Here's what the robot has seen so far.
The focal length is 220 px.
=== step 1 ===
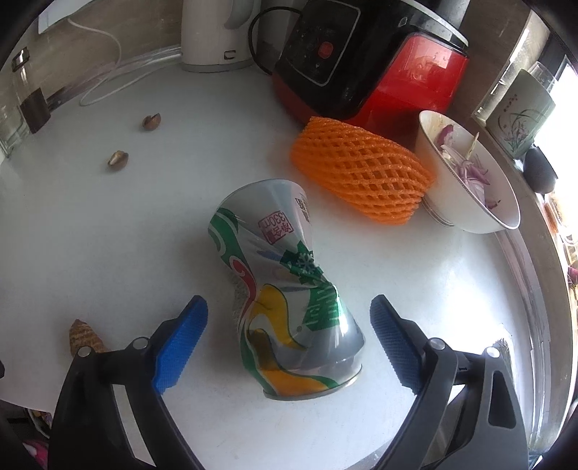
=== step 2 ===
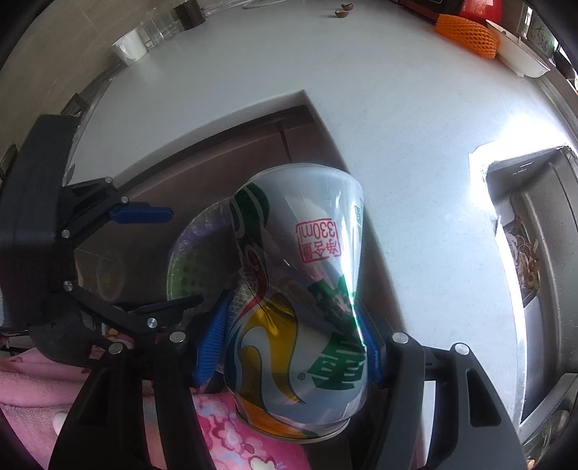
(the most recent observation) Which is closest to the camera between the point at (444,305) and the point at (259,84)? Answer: point at (444,305)
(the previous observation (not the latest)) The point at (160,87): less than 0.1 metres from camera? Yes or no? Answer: no
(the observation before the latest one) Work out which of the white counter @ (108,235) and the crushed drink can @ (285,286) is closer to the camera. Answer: crushed drink can
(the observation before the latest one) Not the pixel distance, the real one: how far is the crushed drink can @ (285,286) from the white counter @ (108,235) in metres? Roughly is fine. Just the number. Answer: 0.16
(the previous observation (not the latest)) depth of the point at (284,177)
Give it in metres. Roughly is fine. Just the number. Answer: 0.20
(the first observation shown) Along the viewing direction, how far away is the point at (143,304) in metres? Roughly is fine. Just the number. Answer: 0.13
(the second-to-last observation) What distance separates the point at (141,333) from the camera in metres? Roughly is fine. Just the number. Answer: 0.12
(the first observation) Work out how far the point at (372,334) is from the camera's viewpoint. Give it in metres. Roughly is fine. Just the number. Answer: 0.15
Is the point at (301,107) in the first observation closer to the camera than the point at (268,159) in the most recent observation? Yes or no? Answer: yes
